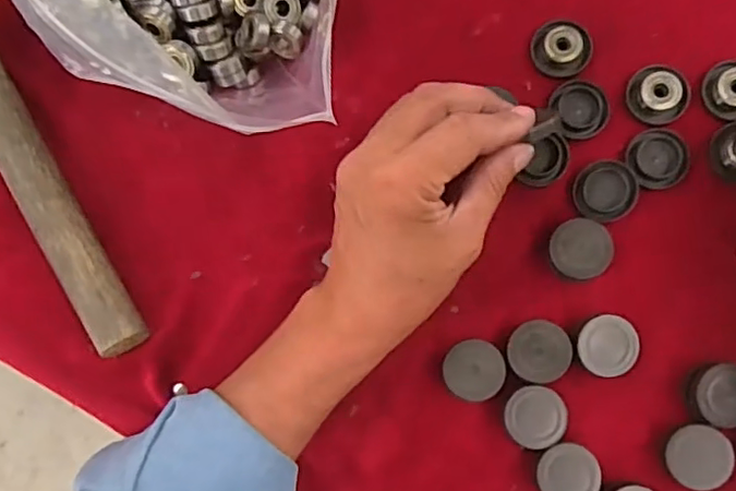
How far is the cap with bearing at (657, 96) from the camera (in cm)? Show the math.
Opposite edges: (625, 96), (689, 96)
Actual size: about 3.6 cm
Size in pixels = 689 - 625 = 64 px
Focal length: about 650 px
Distance = focal length * actual size / size in pixels = 650 * 3.6 / 64 = 36.6 cm
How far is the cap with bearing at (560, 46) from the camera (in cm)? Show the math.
Opposite edges: (529, 50), (592, 50)
Actual size: about 3.5 cm
Size in pixels = 592 - 529 = 63 px
Distance = focal length * actual size / size in pixels = 650 * 3.5 / 63 = 36.1 cm
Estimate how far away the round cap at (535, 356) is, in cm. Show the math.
Opposite edges: (505, 353), (573, 353)
Actual size: about 3.7 cm
Size in pixels = 573 - 505 = 68 px
Distance = focal length * actual size / size in pixels = 650 * 3.7 / 68 = 35.4 cm
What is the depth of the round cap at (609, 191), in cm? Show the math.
Opposite edges: (571, 191), (639, 191)
Actual size: about 3.7 cm
Size in pixels = 639 - 571 = 68 px
Distance = focal length * actual size / size in pixels = 650 * 3.7 / 68 = 35.4 cm
